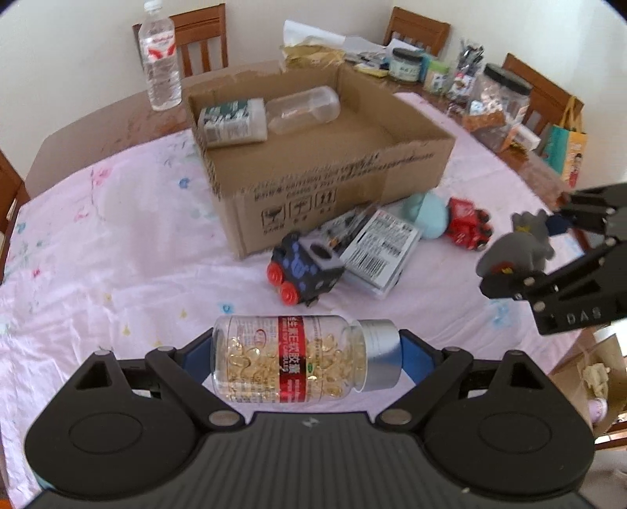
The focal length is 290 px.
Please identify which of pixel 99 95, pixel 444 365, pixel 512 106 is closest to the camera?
pixel 444 365

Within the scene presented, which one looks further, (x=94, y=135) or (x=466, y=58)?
(x=466, y=58)

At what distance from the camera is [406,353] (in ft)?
0.404

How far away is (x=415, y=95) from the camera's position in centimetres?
50.6

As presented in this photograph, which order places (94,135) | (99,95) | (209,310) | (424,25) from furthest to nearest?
1. (424,25)
2. (99,95)
3. (94,135)
4. (209,310)

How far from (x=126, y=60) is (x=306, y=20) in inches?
33.04

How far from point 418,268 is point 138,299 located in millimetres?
256

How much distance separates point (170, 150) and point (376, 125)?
11.42 inches

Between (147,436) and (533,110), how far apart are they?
1284mm

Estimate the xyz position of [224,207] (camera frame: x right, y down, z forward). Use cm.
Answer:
(-6.1, -4.0, 19.8)

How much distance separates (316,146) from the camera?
342mm

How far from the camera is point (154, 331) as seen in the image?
0.209m

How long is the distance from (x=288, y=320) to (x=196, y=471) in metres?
0.090

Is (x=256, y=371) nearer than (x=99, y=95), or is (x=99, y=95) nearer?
(x=256, y=371)

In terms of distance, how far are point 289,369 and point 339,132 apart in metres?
0.336

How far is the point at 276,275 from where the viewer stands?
0.739 feet

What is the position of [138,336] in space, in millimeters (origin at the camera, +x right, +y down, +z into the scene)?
(-140, 60, 205)

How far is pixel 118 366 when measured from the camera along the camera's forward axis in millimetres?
75

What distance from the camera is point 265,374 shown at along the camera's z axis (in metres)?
0.115

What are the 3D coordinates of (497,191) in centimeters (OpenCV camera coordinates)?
(26.4, -10.1, 34.2)

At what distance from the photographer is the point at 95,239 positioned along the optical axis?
0.255 m

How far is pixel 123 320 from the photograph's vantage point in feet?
0.689
